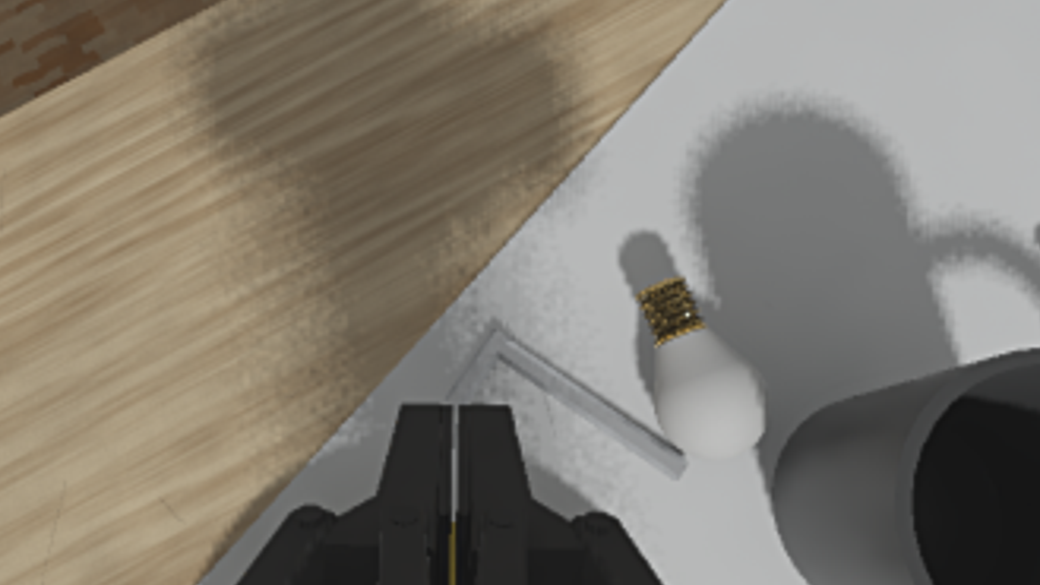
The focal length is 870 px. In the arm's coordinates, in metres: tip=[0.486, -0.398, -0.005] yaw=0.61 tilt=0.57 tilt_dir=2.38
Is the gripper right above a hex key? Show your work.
Hex key: pixel (567, 396)
Going straight down, the gripper lands at: (492, 462)
Error right in the image ≈ 0.024 m
Error up in the image ≈ 0.020 m
Image right, in the arm's axes = (cos(yaw), sin(yaw)) = (cos(0.61), sin(0.61)) = (0.820, 0.573)
Image up, in the arm's axes = (-sin(yaw), cos(yaw)) = (-0.573, 0.820)
Move = error right × image right + error up × image up = 0.024 × (0.820, 0.573) + 0.020 × (-0.573, 0.820) = (0.008, 0.030) m
Goal = tip + move = (0.486, -0.398) + (0.008, 0.030) = (0.494, -0.368) m
Distance to move = √(0.008² + 0.030²) = 0.031 m
Lined up (within 0.02 m)? 0.031 ≥ 0.02, so no
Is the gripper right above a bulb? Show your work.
Bulb: pixel (700, 377)
Going straight down, the gripper lands at: (492, 462)
Error right in the image ≈ 0.060 m
Error up in the image ≈ 0.024 m
Image right, in the arm's axes = (cos(yaw), sin(yaw)) = (cos(0.61), sin(0.61)) = (0.820, 0.573)
Image up, in the arm's axes = (-sin(yaw), cos(yaw)) = (-0.573, 0.820)
Move = error right × image right + error up × image up = 0.060 × (0.820, 0.573) + 0.024 × (-0.573, 0.820) = (0.035, 0.054) m
Goal = tip + move = (0.486, -0.398) + (0.035, 0.054) = (0.521, -0.344) m
Distance to move = √(0.035² + 0.054²) = 0.064 m
Lined up (within 0.02 m)? 0.064 ≥ 0.02, so no
